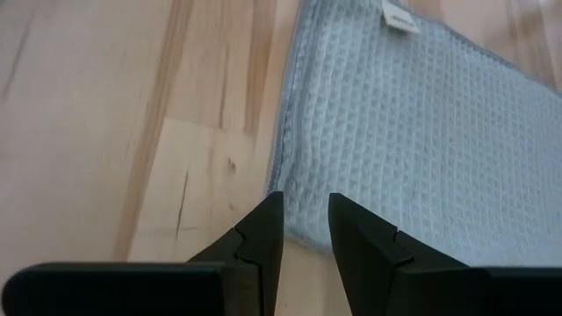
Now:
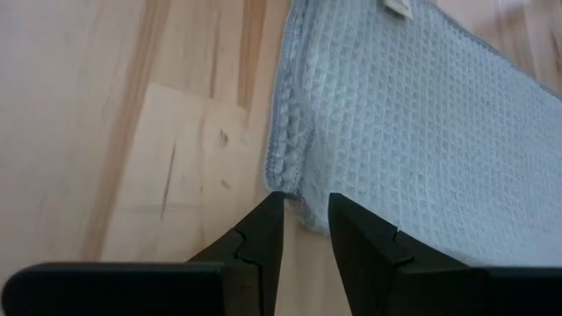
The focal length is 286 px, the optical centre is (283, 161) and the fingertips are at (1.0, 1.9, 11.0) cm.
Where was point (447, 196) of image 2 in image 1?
[452, 214]
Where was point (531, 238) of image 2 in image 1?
[546, 254]
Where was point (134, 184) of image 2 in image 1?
[152, 211]
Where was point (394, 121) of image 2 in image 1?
[397, 142]
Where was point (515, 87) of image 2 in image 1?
[530, 99]
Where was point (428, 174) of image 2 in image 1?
[431, 193]
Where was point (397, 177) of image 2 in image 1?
[399, 197]
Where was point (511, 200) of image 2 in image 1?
[524, 216]
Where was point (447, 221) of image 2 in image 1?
[451, 240]
